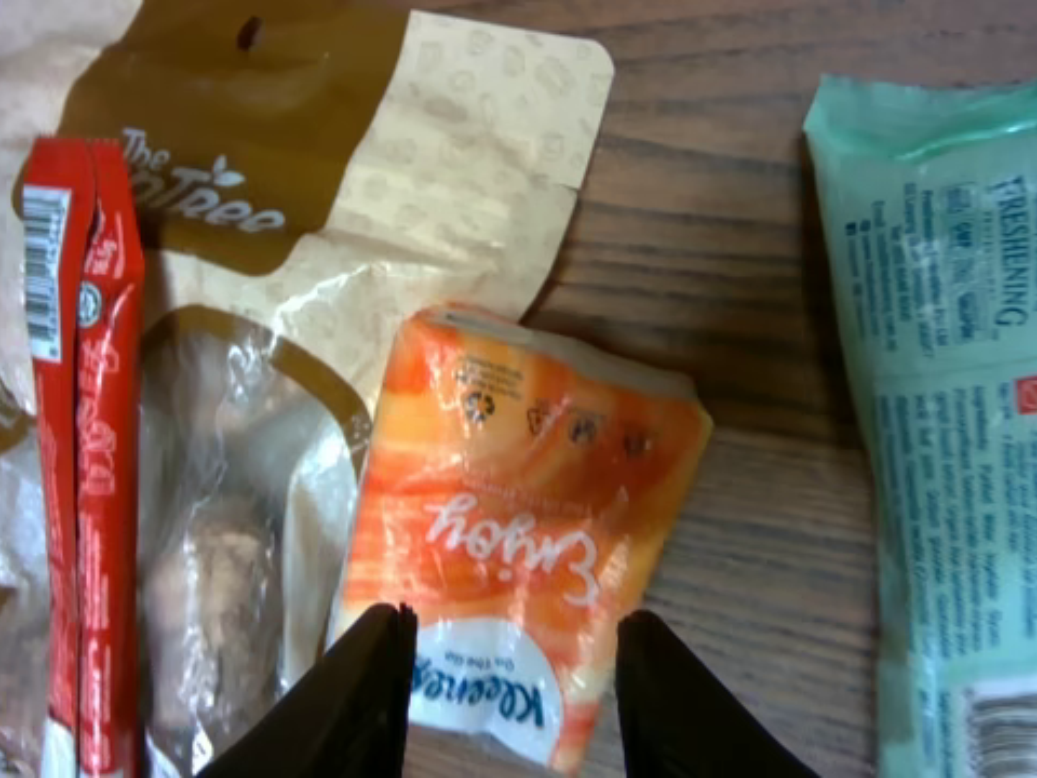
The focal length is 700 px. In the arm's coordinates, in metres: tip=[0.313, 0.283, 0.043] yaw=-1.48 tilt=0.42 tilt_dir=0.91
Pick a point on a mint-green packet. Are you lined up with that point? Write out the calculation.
Mint-green packet: at (1016, 197)
Going straight down, the gripper lands at: (565, 572)
Offset right in the image ≈ 0.060 m
Offset up in the image ≈ 0.060 m
Image right, in the arm's axes = (cos(yaw), sin(yaw)) = (cos(-1.48), sin(-1.48)) = (0.091, -0.996)
Image up, in the arm's axes = (-sin(yaw), cos(yaw)) = (0.996, 0.091)
Move = offset right * image right + offset up * image up = 0.060 * (0.091, -0.996) + 0.060 * (0.996, 0.091) = (0.065, -0.054) m
New position = tip + move = (0.313, 0.283) + (0.065, -0.054) = (0.378, 0.229) m
Length of the move = sqrt(0.065^2 + (-0.054)^2) = 0.085 m
Lined up (within 0.02 m)? 0.085 >= 0.02, so no
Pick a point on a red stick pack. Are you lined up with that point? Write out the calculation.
Red stick pack: at (85, 260)
Going straight down, the gripper lands at: (565, 572)
Offset right in the image ≈ -0.088 m
Offset up in the image ≈ 0.053 m
Image right, in the arm's axes = (cos(yaw), sin(yaw)) = (cos(-1.48), sin(-1.48)) = (0.091, -0.996)
Image up, in the arm's axes = (-sin(yaw), cos(yaw)) = (0.996, 0.091)
Move = offset right * image right + offset up * image up = -0.088 * (0.091, -0.996) + 0.053 * (0.996, 0.091) = (0.045, 0.092) m
New position = tip + move = (0.313, 0.283) + (0.045, 0.092) = (0.358, 0.375) m
Length of the move = sqrt(0.045^2 + 0.092^2) = 0.102 m
Lined up (within 0.02 m)? 0.102 >= 0.02, so no
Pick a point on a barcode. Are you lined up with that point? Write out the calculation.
Barcode: at (42, 197)
Going straight down, the gripper lands at: (565, 572)
Offset right in the image ≈ -0.100 m
Offset up in the image ≈ 0.064 m
Image right, in the arm's axes = (cos(yaw), sin(yaw)) = (cos(-1.48), sin(-1.48)) = (0.091, -0.996)
Image up, in the arm's axes = (-sin(yaw), cos(yaw)) = (0.996, 0.091)
Move = offset right * image right + offset up * image up = -0.100 * (0.091, -0.996) + 0.064 * (0.996, 0.091) = (0.055, 0.105) m
New position = tip + move = (0.313, 0.283) + (0.055, 0.105) = (0.368, 0.388) m
Length of the move = sqrt(0.055^2 + 0.105^2) = 0.119 m
Lined up (within 0.02 m)? 0.119 >= 0.02, so no
